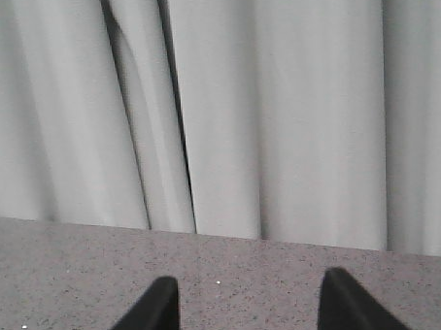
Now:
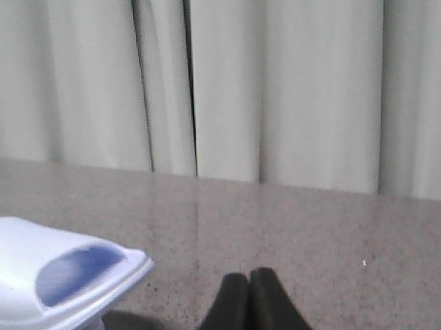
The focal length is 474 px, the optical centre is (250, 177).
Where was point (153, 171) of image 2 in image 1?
[151, 228]
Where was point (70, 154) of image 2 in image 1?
[64, 210]
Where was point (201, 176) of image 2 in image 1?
[200, 233]
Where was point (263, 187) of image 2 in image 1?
[267, 244]
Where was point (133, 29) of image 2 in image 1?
[118, 86]
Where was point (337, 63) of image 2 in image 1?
[337, 119]
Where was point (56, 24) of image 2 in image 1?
[38, 80]
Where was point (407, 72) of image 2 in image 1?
[413, 125]
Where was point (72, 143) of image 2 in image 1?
[65, 199]
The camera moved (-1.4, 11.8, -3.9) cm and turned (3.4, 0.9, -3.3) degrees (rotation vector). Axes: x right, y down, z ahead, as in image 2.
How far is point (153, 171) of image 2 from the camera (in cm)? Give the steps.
Match in image 1: (151, 228)
Lens distortion: small
With the camera's turn undone = (151, 228) rotated by (-3.4, -0.9, 3.3) degrees = (139, 251)
Parallax in y = 251 - 171 = 80 px
Pixels from centre = 251 - 177 = 74 px
Depth = (focal length * move down - pixels from centre * move ahead) / parallax = (474 * 11.8 - 74 * (-3.9)) / 80 = (5593.2 - (-288.6)) / 80 = 5881.8 / 80 = 73.5 cm
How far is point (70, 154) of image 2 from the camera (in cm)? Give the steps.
Match in image 1: (64, 210)
Lens distortion: small
With the camera's turn undone = (64, 210) rotated by (-3.4, -0.9, 3.3) degrees = (52, 228)
Parallax in y = 228 - 154 = 74 px
Pixels from centre = 228 - 177 = 51 px
Depth = (focal length * move down - pixels from centre * move ahead) / parallax = (474 * 11.8 - 51 * (-3.9)) / 74 = (5593.2 - (-198.9)) / 74 = 5792.1 / 74 = 78.3 cm
